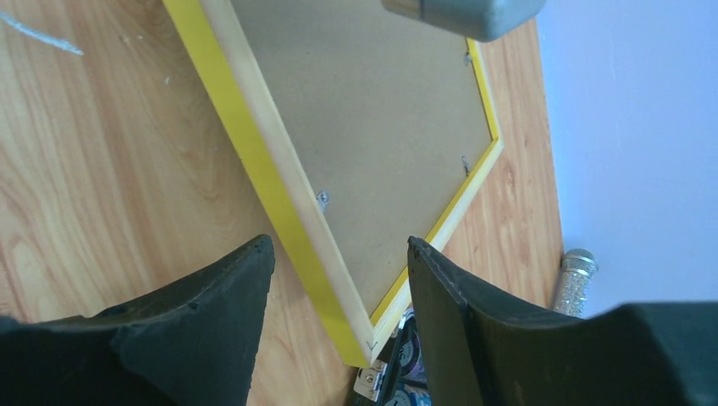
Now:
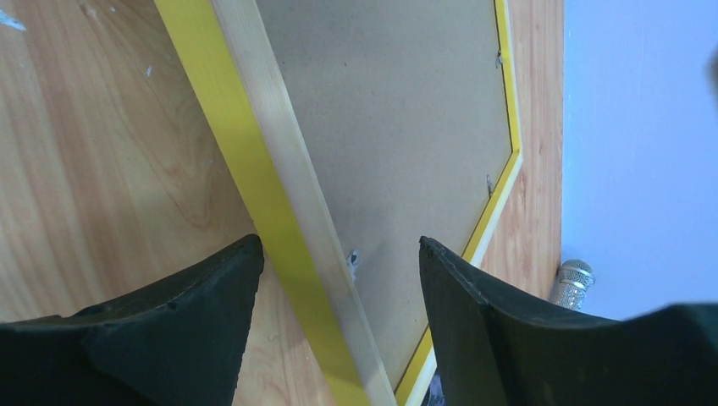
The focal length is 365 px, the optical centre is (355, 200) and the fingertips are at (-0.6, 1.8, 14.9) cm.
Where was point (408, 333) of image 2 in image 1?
[381, 271]
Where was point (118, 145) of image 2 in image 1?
[147, 135]
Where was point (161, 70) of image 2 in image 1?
[175, 79]
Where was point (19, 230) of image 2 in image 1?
[80, 196]
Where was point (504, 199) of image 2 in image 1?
[481, 177]
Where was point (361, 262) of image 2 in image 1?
[331, 202]
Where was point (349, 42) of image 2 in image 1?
[310, 38]
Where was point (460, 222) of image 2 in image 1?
[433, 191]
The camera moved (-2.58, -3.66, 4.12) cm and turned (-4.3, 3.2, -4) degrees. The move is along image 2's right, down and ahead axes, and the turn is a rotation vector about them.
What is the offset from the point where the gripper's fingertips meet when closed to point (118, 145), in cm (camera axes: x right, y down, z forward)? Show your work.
Same point in image 1: (147, 135)
Lens distortion: small
Without the rotation = (147, 135) rotated by (4.3, -3.2, 4) degrees = (121, 88)
Shift in y = 88 − 145 = -57 px
Pixels from centre = 88 − 200 = -112 px
Depth = (focal length × move down − pixels from centre × move ahead) / shift = (365 × (-3.66) − (-112) × 4.12) / (-57) = (-1335.9 − (-461.44)) / (-57) = -874.46 / (-57) = 15.3 cm
Right of the camera = (x − centre x) × depth / focal length = (118 − 355) × 15.3 / 365 = -9.9 cm
Down from the camera = (y − centre y) × depth / focal length = (145 − 200) × 15.3 / 365 = -2.3 cm
From the fingertips = (right, down, depth) − fingertips = (-9.9, -2.3, 15.3) − (-0.6, 1.8, 14.9) = (-9.3, -4.1, 0.4) cm
Is that point where the fingertips would close? no
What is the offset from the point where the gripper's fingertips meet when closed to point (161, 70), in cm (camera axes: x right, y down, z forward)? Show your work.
Same point in image 1: (175, 79)
Lens distortion: small
Without the rotation = (175, 79) rotated by (4.3, -3.2, 4) degrees = (153, 30)
Shift in y = 30 − 70 = -40 px
Pixels from centre = 30 − 200 = -170 px
Depth = (focal length × move down − pixels from centre × move ahead) / shift = (365 × (-3.66) − (-170) × 4.12) / (-40) = (-1335.9 − (-700.4)) / (-40) = -635.5 / (-40) = 15.9 cm
Right of the camera = (x − centre x) × depth / focal length = (161 − 355) × 15.9 / 365 = -8.5 cm
Down from the camera = (y − centre y) × depth / focal length = (70 − 200) × 15.9 / 365 = -5.7 cm
From the fingertips = (right, down, depth) − fingertips = (-8.5, -5.7, 15.9) − (-0.6, 1.8, 14.9) = (-7.9, -7.5, 1.0) cm
Is that point where the fingertips would close? no
